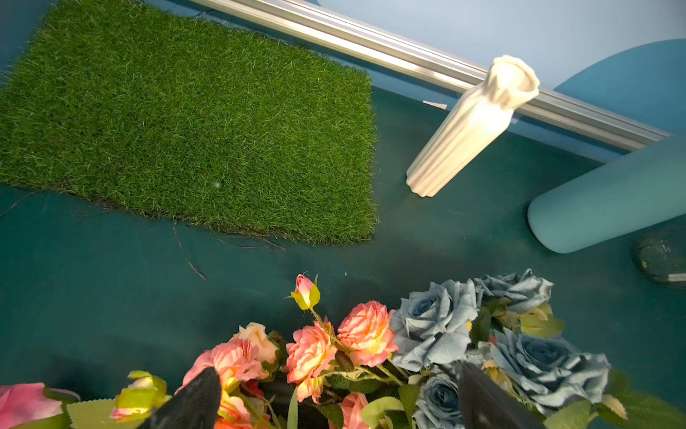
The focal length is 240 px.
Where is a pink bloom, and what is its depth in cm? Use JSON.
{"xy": [365, 334], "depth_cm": 24.1}
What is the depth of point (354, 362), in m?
0.242
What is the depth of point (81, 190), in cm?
28.2
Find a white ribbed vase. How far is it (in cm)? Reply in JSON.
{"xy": [477, 121], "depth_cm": 24.2}
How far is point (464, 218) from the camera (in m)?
0.376
